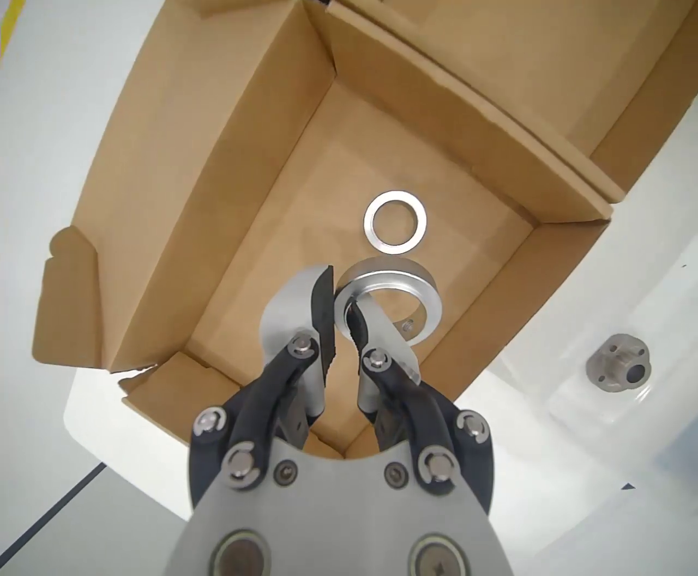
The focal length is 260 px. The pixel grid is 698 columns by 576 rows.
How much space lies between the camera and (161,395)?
22.5cm

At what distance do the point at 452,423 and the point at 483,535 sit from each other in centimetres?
2.9

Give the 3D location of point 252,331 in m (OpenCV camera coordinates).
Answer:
(-0.086, 0.040, 0.256)

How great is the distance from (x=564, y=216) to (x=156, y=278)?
0.29m

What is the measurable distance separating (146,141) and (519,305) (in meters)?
0.38

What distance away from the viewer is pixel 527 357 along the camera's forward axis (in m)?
0.23

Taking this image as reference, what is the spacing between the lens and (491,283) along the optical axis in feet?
0.72

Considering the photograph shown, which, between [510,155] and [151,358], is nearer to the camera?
[510,155]

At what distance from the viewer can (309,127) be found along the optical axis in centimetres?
21.0

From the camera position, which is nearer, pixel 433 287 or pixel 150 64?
pixel 433 287

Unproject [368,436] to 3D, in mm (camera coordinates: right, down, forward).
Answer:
(28, 143, 255)

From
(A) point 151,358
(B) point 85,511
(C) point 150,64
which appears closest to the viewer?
(A) point 151,358

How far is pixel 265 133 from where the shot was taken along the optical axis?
18.3 cm

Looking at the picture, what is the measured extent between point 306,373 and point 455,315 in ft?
0.62

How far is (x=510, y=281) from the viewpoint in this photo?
7.90 inches

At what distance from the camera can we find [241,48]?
0.530ft

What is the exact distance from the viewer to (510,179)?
0.585ft

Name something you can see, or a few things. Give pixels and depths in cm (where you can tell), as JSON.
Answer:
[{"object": "thick metal collar ring", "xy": [401, 282]}, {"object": "flat metal washer", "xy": [397, 223], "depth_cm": 21.8}]
